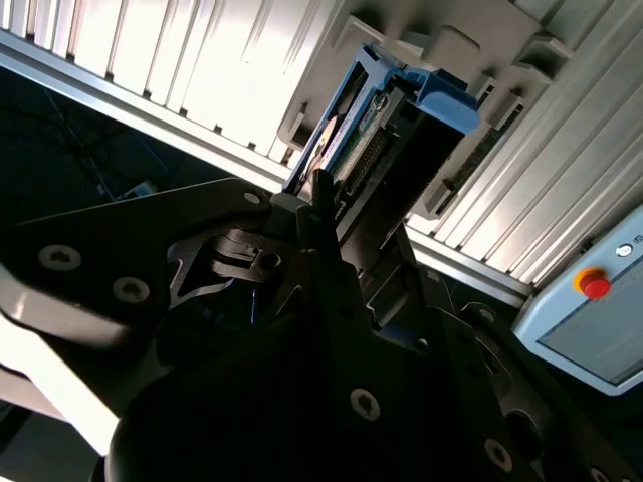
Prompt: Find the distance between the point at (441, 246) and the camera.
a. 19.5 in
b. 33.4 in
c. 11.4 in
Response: a

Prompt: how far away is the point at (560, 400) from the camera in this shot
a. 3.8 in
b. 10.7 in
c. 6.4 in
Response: a

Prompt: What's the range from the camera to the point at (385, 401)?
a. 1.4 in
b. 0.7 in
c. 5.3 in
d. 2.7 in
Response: d

